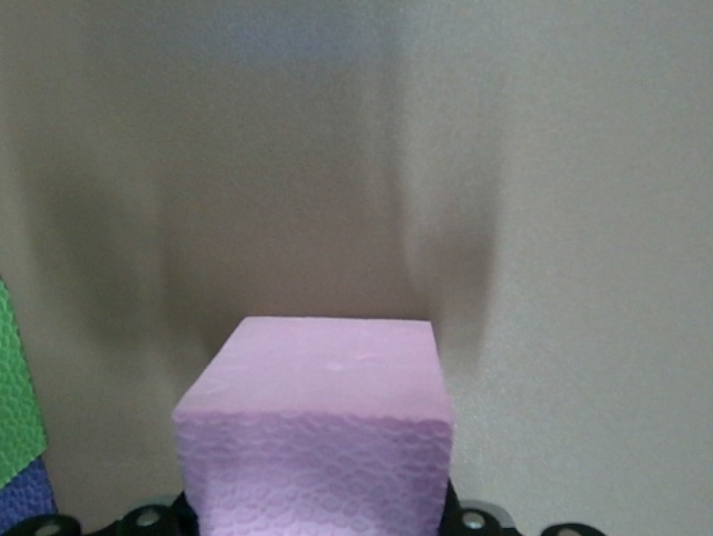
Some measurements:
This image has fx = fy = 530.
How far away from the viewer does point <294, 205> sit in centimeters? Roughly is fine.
16
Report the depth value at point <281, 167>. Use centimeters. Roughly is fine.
16
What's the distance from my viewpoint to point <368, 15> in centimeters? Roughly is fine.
15
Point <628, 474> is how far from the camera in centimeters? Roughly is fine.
18
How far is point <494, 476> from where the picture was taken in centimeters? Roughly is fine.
18
